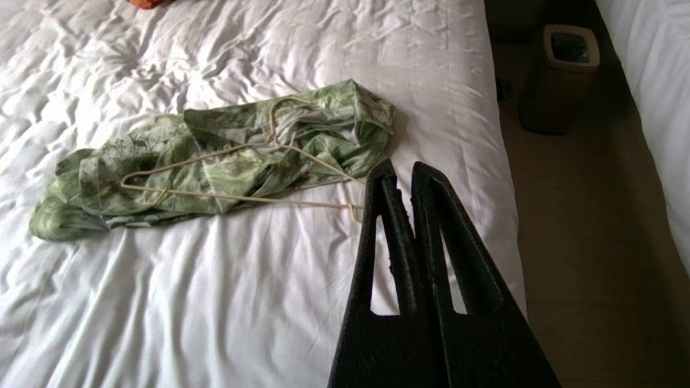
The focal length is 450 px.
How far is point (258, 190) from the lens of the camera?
67.4cm

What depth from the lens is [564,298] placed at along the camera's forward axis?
1.205 metres

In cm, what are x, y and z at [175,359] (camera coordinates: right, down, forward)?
(-20.2, 19.9, 54.6)

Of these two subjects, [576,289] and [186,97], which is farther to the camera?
[576,289]

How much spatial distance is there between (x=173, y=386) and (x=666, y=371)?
3.827 feet

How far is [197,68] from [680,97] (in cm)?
107.8

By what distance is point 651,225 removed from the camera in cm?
133.5

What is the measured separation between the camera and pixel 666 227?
4.343ft

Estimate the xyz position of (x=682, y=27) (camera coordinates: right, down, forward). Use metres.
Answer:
(0.818, -0.404, 1.016)

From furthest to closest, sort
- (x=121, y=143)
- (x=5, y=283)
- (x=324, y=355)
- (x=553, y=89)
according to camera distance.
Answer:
(x=553, y=89), (x=121, y=143), (x=5, y=283), (x=324, y=355)

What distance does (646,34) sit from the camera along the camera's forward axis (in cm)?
114.6

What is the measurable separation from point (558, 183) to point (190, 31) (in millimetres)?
1199

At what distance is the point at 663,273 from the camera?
1230 millimetres

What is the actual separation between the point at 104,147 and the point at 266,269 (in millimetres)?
341

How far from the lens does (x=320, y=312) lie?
567 millimetres

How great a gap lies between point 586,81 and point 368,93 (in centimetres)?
99.2

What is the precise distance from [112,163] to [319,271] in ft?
1.147

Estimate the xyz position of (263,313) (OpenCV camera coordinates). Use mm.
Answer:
(-103, 151, 573)

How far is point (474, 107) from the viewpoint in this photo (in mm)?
799

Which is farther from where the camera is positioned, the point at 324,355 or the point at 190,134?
the point at 190,134

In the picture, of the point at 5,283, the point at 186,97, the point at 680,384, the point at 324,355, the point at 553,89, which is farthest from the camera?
the point at 553,89

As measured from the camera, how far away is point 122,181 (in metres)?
0.677

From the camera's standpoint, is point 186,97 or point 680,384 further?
point 680,384
